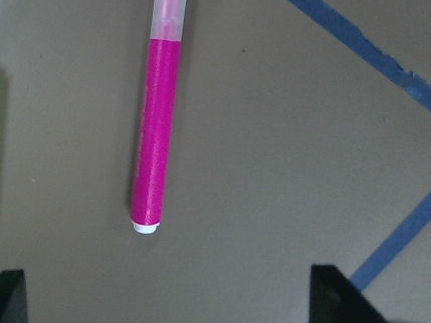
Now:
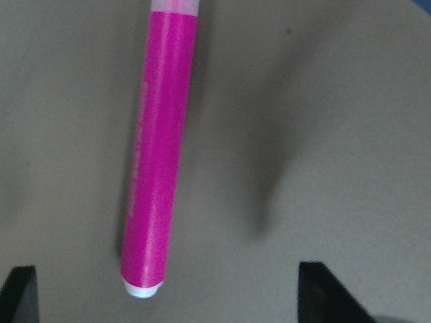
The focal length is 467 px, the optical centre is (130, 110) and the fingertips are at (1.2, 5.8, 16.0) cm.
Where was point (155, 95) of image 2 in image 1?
[153, 95]
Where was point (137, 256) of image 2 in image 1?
[141, 204]
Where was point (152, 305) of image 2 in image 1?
[152, 239]
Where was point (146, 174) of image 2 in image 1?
[147, 149]
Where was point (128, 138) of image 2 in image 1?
[134, 125]
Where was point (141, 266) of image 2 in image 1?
[145, 211]
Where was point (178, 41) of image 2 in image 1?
[168, 59]
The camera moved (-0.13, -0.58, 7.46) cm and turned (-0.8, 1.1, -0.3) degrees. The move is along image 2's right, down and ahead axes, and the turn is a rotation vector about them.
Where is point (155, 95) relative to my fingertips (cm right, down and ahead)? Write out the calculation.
Match in image 1: (153, 95)
Lens distortion: small, but the shift is too small to rely on once the turn is undone
Depth by eye ≈ 14.7 cm
Right of the camera = (x - centre x) × depth / focal length = (155 - 130) × 14.7 / 467 = 0.8 cm
Down from the camera = (y - centre y) × depth / focal length = (95 - 110) × 14.7 / 467 = -0.5 cm
From the fingertips = (right, down, depth) - fingertips = (0.8, -0.5, 14.7) - (1.2, 5.8, 16.0) = (-0.4, -6.3, -1.3) cm
Between the fingers? no
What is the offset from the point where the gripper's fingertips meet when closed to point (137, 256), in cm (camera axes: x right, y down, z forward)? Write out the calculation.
Match in image 1: (141, 204)
Lens distortion: small
With the camera's turn undone = (141, 204) rotated by (0.8, -1.1, 0.3) degrees = (132, 197)
Parallax in y = 197 - 256 = -59 px
Pixels from centre = 197 - 110 = 87 px
Depth = (focal length × move down - pixels from centre × move ahead) / parallax = (467 × (-0.58) - 87 × 7.46) / (-59) = (-270.86 - 649.02) / (-59) = -919.88 / (-59) = 15.6 cm
Right of the camera = (x - centre x) × depth / focal length = (137 - 130) × 15.6 / 467 = 0.2 cm
Down from the camera = (y - centre y) × depth / focal length = (256 - 110) × 15.6 / 467 = 4.9 cm
From the fingertips = (right, down, depth) - fingertips = (0.2, 4.9, 15.6) - (1.2, 5.8, 16.0) = (-1.0, -0.9, -0.4) cm
Between the fingers? yes
